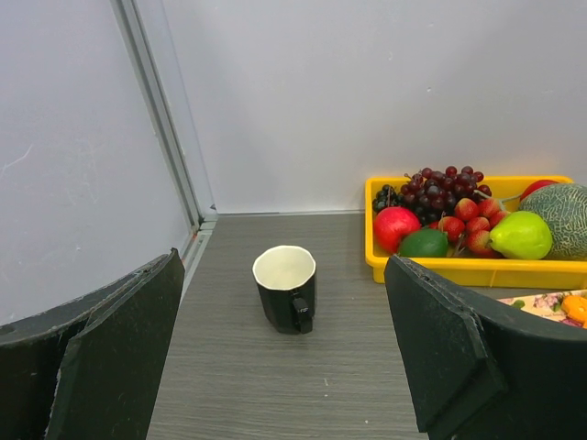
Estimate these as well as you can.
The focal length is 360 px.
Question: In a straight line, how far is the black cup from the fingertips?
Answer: ~14.5 inches.

